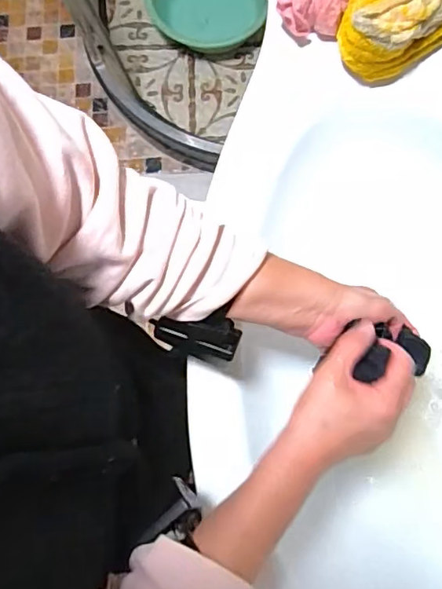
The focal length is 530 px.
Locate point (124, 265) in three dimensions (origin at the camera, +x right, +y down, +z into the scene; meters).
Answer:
(-0.064, -0.021, 0.380)

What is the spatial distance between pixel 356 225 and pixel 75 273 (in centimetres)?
32.9

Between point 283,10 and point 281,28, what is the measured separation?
36 mm

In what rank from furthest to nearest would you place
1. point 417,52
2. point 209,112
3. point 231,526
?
1. point 209,112
2. point 417,52
3. point 231,526

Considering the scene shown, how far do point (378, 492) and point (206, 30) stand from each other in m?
1.393

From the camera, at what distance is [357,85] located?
56.7cm

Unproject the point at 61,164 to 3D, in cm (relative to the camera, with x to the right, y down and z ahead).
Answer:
(-9.3, -7.9, 33.1)

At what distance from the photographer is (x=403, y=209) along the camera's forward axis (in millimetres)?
592

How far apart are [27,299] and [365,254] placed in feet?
1.356

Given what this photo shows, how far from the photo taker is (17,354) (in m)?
0.267

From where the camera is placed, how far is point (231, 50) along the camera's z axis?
157.7cm

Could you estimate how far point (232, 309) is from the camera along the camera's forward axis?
0.427m

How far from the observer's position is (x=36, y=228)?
0.304 metres

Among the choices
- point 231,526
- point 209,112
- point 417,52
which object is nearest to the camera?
point 231,526

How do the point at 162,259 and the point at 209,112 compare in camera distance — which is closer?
the point at 162,259

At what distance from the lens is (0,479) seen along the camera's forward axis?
0.867 ft

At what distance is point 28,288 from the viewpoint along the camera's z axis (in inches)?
11.04

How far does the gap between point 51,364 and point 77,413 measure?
0.045m

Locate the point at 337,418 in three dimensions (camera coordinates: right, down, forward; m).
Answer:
(0.088, 0.091, 0.385)

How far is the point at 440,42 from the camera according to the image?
21.56 inches

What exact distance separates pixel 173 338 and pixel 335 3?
38.4 cm

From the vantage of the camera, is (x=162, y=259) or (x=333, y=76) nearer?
(x=162, y=259)
